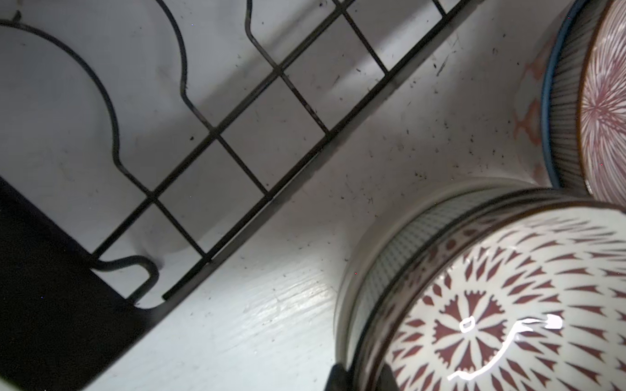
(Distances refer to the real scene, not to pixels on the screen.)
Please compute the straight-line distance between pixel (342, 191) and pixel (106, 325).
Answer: 0.107 m
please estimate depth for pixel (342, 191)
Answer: 0.161 m
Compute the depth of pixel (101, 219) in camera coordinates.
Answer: 0.156 m
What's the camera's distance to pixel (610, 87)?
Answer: 0.136 m
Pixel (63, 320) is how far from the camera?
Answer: 0.114 m
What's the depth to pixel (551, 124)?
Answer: 0.107 m
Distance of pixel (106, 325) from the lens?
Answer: 0.122 m
